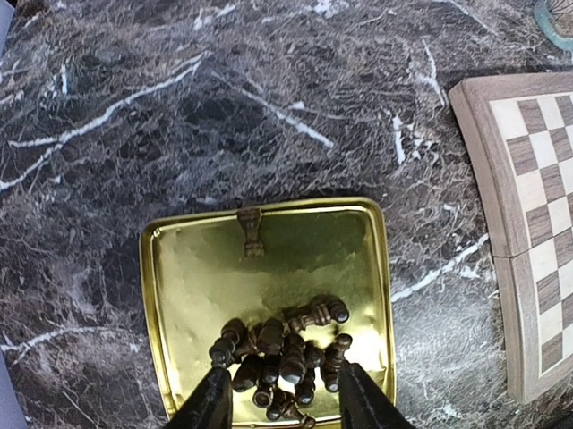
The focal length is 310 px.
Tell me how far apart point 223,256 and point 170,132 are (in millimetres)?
106

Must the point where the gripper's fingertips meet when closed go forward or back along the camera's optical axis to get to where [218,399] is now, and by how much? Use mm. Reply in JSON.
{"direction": "back", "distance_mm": 22}

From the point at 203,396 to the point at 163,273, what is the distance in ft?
0.522

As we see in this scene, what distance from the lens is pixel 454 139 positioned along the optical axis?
0.222m

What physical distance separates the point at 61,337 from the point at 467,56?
1.509 ft

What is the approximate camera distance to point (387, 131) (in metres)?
0.223

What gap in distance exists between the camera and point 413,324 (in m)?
0.209

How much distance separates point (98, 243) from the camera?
22.1cm

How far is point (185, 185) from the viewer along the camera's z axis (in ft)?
0.733

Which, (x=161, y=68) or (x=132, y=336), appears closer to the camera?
(x=132, y=336)

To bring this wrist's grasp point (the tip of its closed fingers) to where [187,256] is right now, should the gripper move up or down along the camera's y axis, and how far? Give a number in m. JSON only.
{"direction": "up", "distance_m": 0.024}

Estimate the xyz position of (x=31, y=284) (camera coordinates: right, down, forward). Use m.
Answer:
(-0.233, 0.065, 0.220)

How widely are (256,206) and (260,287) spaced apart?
0.058 m

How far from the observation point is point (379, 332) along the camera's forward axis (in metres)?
0.207

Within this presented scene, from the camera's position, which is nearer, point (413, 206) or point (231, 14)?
point (413, 206)

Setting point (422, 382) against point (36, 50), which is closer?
point (422, 382)

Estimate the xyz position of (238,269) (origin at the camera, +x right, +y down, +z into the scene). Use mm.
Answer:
(-29, 38, 215)

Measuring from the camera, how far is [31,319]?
0.710 feet

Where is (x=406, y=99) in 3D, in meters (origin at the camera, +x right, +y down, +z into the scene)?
(0.104, -0.095, 0.226)

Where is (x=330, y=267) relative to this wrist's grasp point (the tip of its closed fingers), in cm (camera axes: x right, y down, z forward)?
(3.4, -1.7, 12.0)

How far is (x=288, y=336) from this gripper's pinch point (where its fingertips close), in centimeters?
11.6

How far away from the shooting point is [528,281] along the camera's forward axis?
183mm

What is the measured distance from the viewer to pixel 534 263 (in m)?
0.184

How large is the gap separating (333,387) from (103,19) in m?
0.400

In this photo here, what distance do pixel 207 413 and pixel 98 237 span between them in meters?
0.207
